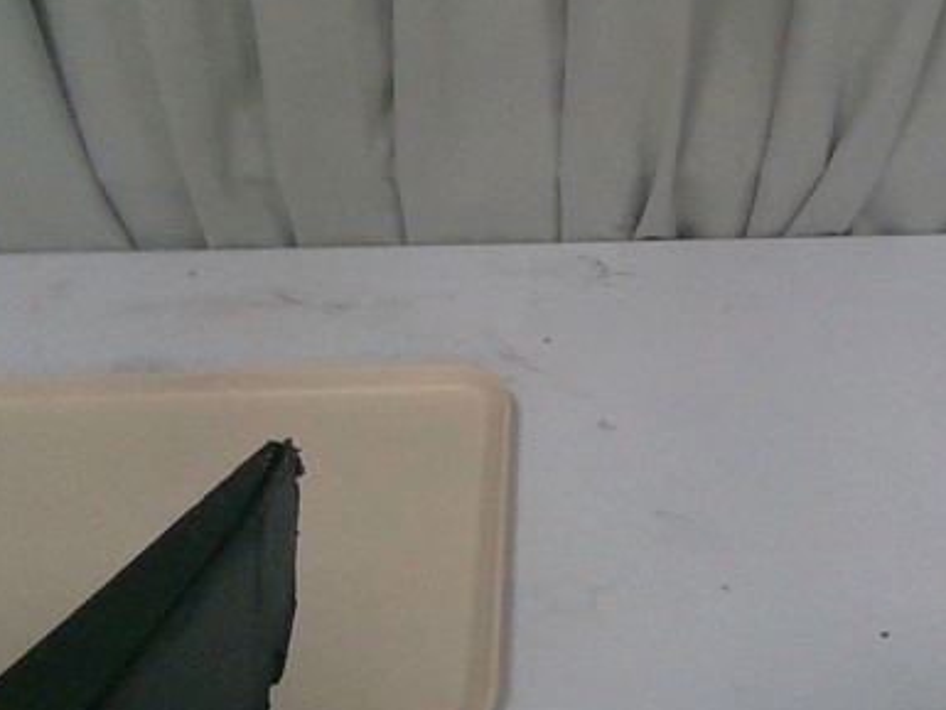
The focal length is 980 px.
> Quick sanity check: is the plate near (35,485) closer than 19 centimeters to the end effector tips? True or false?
False.
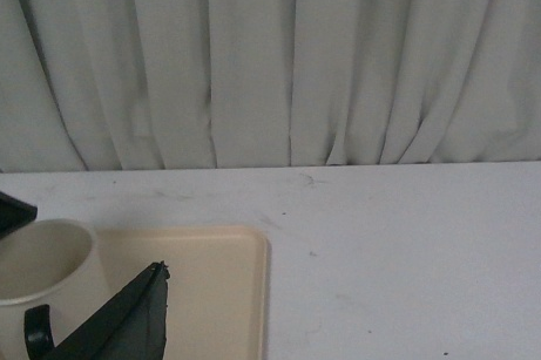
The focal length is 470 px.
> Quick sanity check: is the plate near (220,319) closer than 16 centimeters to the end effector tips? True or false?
False.
